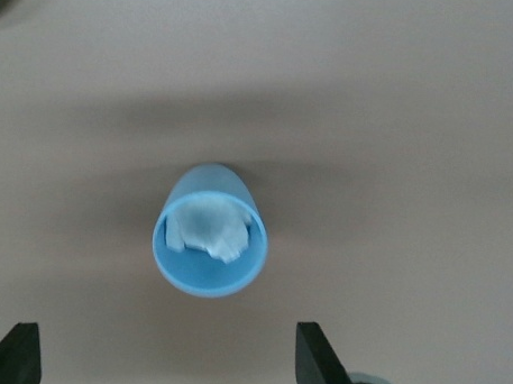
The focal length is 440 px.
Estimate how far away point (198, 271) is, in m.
0.33
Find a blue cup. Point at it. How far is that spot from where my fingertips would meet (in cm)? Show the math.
Where the fingertips would meet: pixel (169, 332), depth ≈ 16.4 cm
Blue cup: pixel (197, 274), depth ≈ 33.0 cm
Forward = object depth − fingertip depth = 33.0 − 16.4 = 16.6 cm
Right of the fingertips ≈ 1.1 cm
Down from the fingertips ≈ 1.9 cm
Straight-line distance = √(forward² + right² + down²) = √(16.6² + 1.1² + 1.9²) = 16.7 cm
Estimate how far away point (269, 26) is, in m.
0.35
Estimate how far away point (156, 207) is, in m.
0.40
